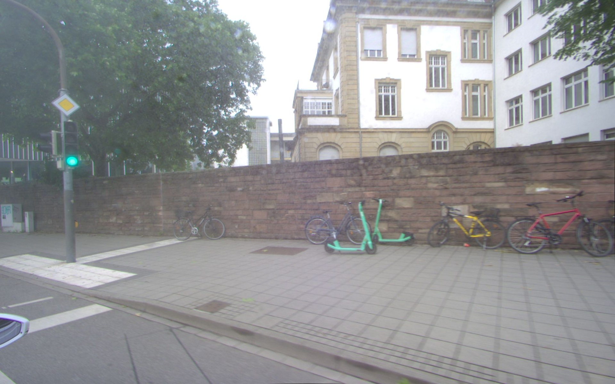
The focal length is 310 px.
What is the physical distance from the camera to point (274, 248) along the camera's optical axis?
822 cm

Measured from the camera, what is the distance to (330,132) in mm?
23358

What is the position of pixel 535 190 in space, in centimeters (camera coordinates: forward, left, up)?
(705, -510, 16)

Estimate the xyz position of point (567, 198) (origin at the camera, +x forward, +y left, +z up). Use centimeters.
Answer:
(684, -565, -1)

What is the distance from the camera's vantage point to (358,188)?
8624 millimetres

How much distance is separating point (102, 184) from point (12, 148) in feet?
169

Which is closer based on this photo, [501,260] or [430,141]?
[501,260]

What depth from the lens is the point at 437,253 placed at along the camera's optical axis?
22.7ft

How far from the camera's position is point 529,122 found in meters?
21.2

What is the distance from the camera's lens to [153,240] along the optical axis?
34.4ft

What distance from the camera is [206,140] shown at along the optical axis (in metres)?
19.4

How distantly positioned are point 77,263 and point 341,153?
61.0ft

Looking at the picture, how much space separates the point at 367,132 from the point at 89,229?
18.2 metres

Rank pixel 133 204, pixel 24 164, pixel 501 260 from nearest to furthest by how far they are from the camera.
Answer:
pixel 501 260
pixel 133 204
pixel 24 164

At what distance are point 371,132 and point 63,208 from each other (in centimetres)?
1917

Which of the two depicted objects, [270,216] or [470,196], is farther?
[270,216]

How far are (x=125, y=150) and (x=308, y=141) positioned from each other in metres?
11.8

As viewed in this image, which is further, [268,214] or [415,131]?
[415,131]

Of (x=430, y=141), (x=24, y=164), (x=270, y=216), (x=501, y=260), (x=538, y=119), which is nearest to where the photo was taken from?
(x=501, y=260)

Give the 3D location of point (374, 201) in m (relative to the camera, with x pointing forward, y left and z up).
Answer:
(8.42, -1.79, -0.10)

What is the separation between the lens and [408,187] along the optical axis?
811 cm

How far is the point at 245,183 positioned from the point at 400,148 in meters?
17.0

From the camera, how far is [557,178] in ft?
22.7
